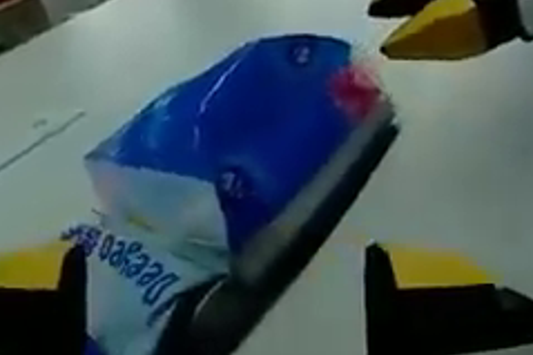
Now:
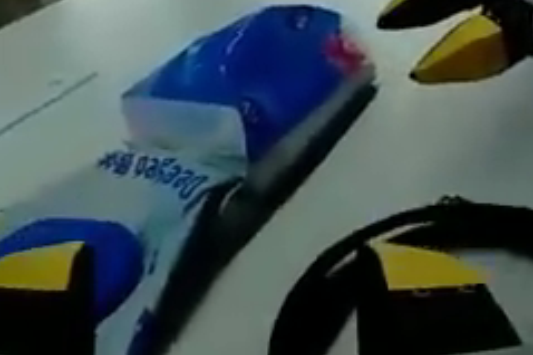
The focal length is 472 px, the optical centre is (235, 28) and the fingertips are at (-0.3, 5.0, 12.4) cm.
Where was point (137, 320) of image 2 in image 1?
out of view
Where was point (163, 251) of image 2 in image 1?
out of view
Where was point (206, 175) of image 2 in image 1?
[176, 273]
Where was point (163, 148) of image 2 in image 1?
[135, 225]
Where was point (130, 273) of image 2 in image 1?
out of view
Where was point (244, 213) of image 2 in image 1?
[230, 310]
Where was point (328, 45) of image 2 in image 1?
[336, 83]
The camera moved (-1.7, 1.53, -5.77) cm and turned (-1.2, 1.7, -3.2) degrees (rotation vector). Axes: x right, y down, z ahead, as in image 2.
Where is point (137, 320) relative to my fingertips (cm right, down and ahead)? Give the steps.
Match in image 1: out of view, so can't triangulate
Depth ≈ 15.4 cm
Right of the camera ≈ -3.8 cm
Down from the camera ≈ 11.2 cm
Offset = (right, down, depth) − fingertips = (-3.8, 11.2, 15.4) − (-0.3, 5.0, 12.4) = (-3.5, 6.2, 3.0) cm
Between the fingers? no
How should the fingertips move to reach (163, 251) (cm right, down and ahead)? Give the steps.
Match in image 1: out of view, so can't triangulate
Depth ≈ 18.7 cm
Right of the camera ≈ -3.1 cm
Down from the camera ≈ 9.6 cm
Offset = (right, down, depth) − fingertips = (-3.1, 9.6, 18.7) − (-0.3, 5.0, 12.4) = (-2.8, 4.6, 6.3) cm
Between the fingers? no
